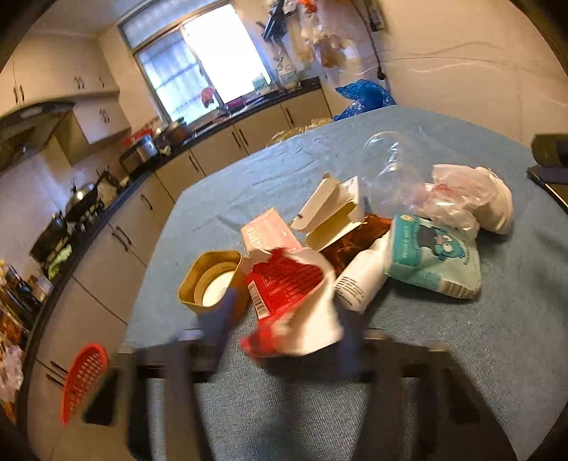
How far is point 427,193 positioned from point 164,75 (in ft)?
8.249

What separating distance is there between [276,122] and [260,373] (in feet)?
5.248

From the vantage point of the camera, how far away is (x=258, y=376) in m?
0.133

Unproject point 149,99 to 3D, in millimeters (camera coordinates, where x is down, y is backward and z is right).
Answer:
(-1343, -1535, -1311)

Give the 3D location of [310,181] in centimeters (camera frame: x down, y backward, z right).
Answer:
(-8.3, -32.2, 4.2)

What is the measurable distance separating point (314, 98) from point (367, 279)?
1.633 meters

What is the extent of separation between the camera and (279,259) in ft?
0.498

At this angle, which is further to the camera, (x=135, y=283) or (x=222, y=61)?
(x=222, y=61)

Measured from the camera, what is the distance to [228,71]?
1.628 m

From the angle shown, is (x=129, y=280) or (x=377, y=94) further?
(x=129, y=280)

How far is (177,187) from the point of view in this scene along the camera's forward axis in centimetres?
158.0

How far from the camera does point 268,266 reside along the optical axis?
0.512ft

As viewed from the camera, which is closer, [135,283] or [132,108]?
[135,283]

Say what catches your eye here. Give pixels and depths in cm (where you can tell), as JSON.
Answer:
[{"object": "white bottle", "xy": [359, 280], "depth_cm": 13.2}, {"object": "pink box", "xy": [270, 231], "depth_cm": 21.8}, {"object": "crumpled plastic bag", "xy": [469, 199]}, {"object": "open white carton", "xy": [330, 213], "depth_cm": 15.5}, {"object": "gold tin", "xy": [213, 280], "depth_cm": 21.7}, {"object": "clear cup", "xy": [391, 170]}]

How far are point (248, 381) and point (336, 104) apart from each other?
5.170ft

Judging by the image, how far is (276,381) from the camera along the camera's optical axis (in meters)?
0.126

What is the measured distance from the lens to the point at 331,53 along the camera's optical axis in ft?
2.828

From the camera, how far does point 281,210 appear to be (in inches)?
11.37
